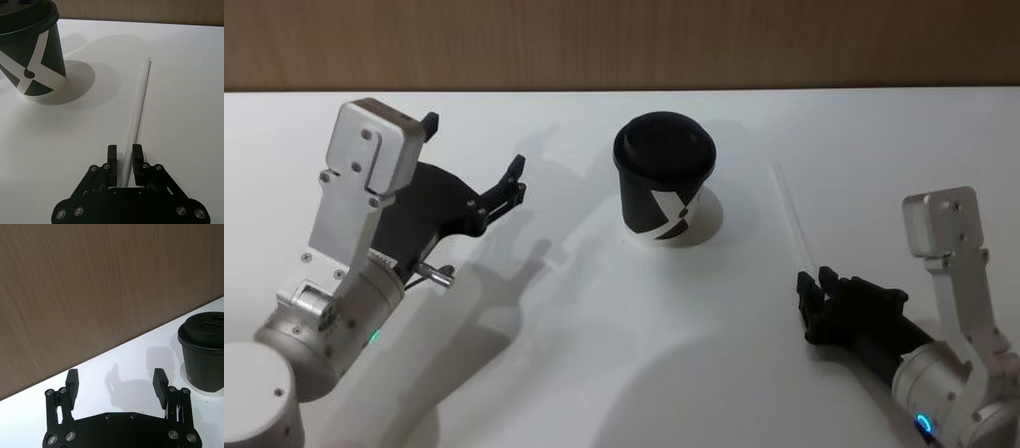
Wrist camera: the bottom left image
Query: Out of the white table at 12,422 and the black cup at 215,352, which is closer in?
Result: The black cup is closest.
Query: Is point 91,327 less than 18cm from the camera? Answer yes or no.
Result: no
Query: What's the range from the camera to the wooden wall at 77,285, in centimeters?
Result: The depth is 34.8cm.
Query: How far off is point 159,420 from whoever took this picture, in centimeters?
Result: Depth: 11.6cm.
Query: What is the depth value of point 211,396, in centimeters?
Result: 26.9cm.
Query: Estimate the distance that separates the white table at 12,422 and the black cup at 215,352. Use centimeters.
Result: Roughly 32.8cm.
